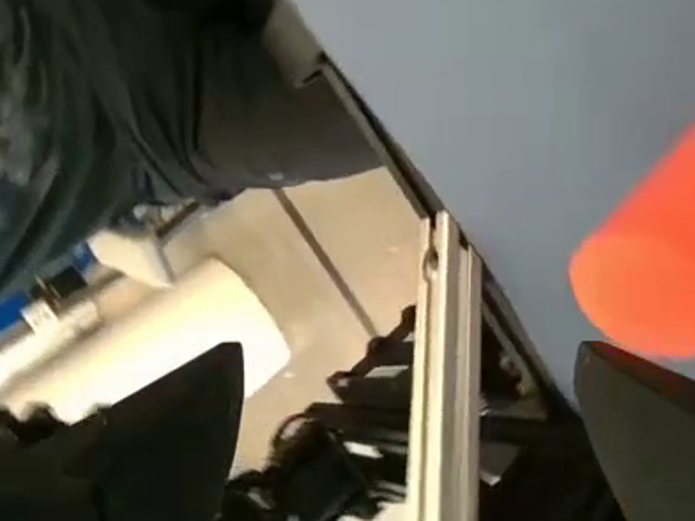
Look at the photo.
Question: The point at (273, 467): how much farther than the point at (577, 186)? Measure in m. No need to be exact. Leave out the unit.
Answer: 0.22

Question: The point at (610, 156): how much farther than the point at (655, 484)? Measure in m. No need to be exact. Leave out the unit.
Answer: 0.09

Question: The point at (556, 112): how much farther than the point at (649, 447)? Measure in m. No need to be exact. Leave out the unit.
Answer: 0.09

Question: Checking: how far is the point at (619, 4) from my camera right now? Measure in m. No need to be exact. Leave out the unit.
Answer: 0.14

